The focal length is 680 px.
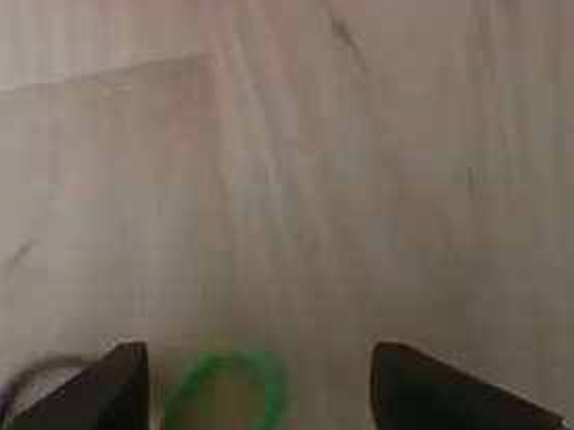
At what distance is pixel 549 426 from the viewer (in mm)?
78

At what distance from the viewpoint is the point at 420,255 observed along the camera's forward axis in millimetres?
116

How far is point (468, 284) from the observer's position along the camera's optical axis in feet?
0.38

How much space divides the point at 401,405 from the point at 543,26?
68 millimetres

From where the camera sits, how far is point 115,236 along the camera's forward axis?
0.371ft

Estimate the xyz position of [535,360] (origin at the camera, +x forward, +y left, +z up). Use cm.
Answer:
(11.6, -4.1, -2.4)

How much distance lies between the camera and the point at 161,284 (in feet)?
0.37

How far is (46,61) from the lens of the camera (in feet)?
0.38

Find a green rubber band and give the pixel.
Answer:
(228, 362)

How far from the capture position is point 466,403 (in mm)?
83

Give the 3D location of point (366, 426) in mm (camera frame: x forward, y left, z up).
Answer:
(113, -13, -36)

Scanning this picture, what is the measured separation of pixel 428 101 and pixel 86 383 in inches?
2.84

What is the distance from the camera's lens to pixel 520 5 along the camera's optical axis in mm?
120

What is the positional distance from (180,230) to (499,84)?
0.06 metres
